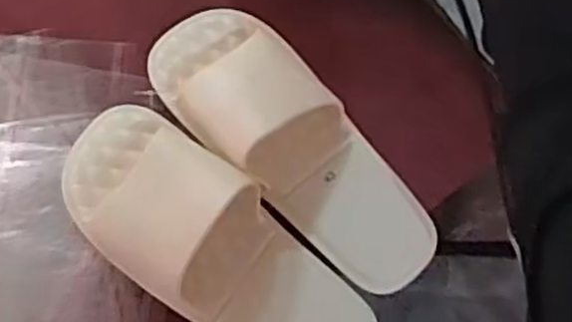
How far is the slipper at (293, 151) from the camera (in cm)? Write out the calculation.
Edge pixels: (172, 27), (421, 274)
Actual size across the view ≈ 28.2 cm
Size in the image = √((421 - 172)² + (274 - 27)²) = 351 px
Focal length ≈ 720 px
Depth = focal length · actual size / size in the image = 720 · 28.2 / 351 = 57.8 cm
